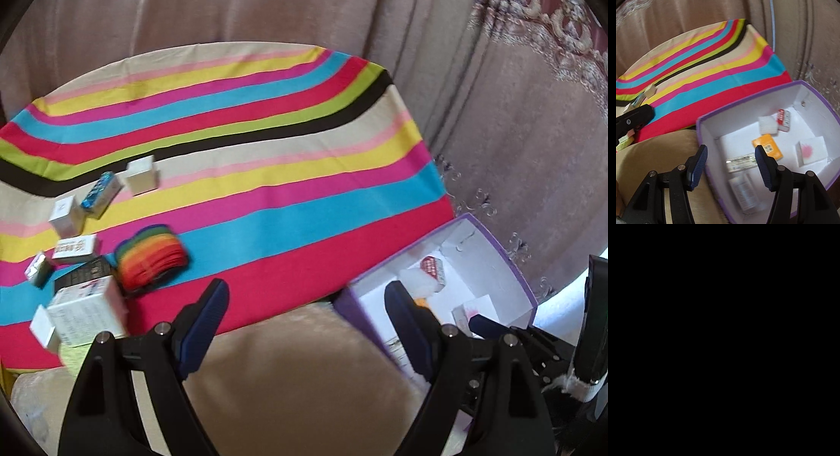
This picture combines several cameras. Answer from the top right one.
Identify the one closer to the camera: pixel column 728, row 202 or pixel column 739, row 191.
pixel column 728, row 202
Identify the one closer to the camera: pixel column 708, row 56 or pixel column 720, row 160.
pixel column 720, row 160
Identify the one closer to the camera: pixel column 724, row 107 or pixel column 741, row 135.
pixel column 724, row 107
Estimate the camera's range to pixel column 807, row 88. Measure in centimeters. Leave out the unit.
23.0
What's the straight distance from pixel column 708, row 56 over to pixel column 720, row 160, in centimeters? Leave out the unit.
43.3
Kindly provide the distance between pixel column 741, row 135 and pixel column 724, row 107. Measure in centimeters. Leave out the unit.
11.3
what's the real distance pixel column 807, row 88 to pixel column 739, row 191
Measure in centimeters. Leave out the unit.
31.1
